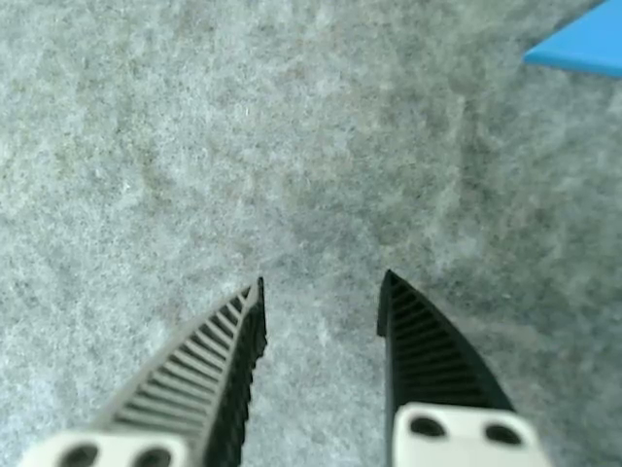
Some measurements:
**Question:** The surface at column 390, row 67: less than 5 cm from camera? Answer yes or no.
**Answer:** No

**Question:** How far is the surface at column 272, row 419 to the surface at column 40, row 379? Use cm.
**Answer:** 9.9 cm

**Question:** what is distance of the surface at column 97, row 162 to the camera
Use cm.
**Answer:** 15.9 cm

**Question:** distance camera the surface at column 495, row 57
Use cm.
**Answer:** 12.0 cm

**Question:** Judging from the image, how far is the surface at column 390, row 67 from the surface at column 597, row 265? Use cm.
**Answer:** 7.8 cm

**Question:** How far is the surface at column 327, row 147 to the surface at column 97, row 162? Use cm.
**Answer:** 8.6 cm

**Question:** What distance is the surface at column 597, row 265 from the camera at? Use cm.
**Answer:** 11.6 cm

